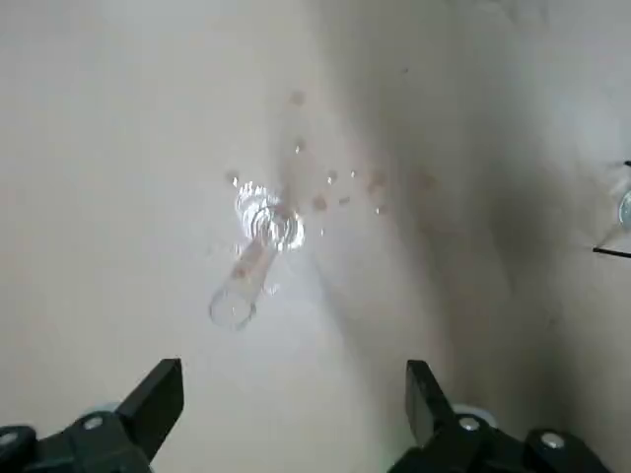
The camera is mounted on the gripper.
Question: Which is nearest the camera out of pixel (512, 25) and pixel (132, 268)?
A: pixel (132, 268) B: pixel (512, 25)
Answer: B: pixel (512, 25)

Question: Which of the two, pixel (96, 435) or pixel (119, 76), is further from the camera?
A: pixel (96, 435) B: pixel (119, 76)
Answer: B: pixel (119, 76)

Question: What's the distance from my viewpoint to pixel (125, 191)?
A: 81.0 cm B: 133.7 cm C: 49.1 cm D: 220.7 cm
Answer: C: 49.1 cm

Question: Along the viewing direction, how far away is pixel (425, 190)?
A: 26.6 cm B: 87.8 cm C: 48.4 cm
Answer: C: 48.4 cm

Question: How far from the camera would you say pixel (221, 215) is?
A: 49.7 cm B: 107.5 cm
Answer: A: 49.7 cm

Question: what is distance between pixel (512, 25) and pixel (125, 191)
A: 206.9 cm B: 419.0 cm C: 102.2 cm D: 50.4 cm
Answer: D: 50.4 cm

